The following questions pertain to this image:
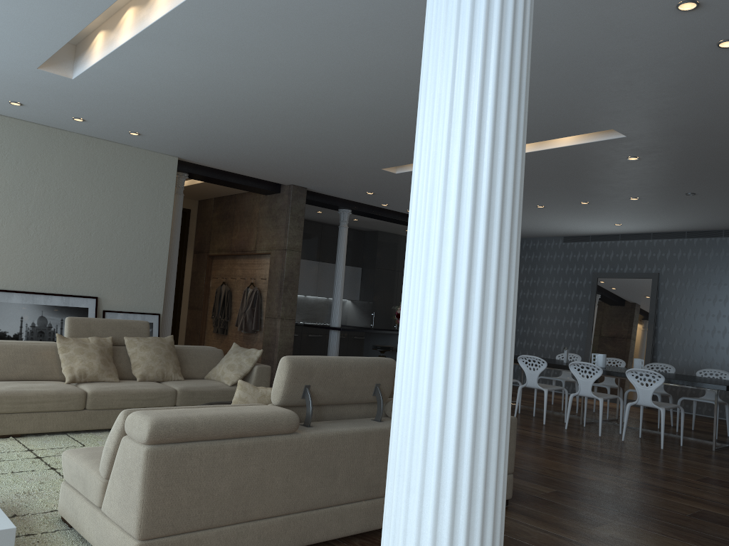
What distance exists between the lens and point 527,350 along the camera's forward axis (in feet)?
41.3

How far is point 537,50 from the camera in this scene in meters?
4.13

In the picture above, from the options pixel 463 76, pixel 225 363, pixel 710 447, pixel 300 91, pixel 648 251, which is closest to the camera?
pixel 463 76

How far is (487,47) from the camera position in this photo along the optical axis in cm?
90

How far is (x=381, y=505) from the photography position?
338 cm

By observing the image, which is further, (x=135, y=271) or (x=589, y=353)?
(x=589, y=353)

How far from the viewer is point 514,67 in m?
0.92

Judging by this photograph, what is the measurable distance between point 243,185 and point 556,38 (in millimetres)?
5981

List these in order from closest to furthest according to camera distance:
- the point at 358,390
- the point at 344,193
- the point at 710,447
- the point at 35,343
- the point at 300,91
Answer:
1. the point at 358,390
2. the point at 300,91
3. the point at 35,343
4. the point at 710,447
5. the point at 344,193

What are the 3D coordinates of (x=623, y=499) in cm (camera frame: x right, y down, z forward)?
(188, 164, 458)

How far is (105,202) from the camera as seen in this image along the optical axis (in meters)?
7.47

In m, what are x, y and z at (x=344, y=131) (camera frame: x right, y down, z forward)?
(-0.20, -1.42, 6.32)

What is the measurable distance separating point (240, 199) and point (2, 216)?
4.06 m

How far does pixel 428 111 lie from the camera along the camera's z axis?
0.94 metres

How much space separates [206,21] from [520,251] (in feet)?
32.4

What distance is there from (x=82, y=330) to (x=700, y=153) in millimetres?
6125

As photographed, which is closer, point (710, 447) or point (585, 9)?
point (585, 9)

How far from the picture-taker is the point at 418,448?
34.5 inches

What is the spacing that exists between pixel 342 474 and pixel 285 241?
20.6ft

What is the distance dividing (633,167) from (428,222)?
6.63 m

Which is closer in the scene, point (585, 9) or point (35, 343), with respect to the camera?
point (585, 9)

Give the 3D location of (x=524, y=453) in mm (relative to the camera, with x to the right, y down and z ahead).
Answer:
(1509, 1704, 5959)

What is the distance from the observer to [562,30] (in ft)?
12.6
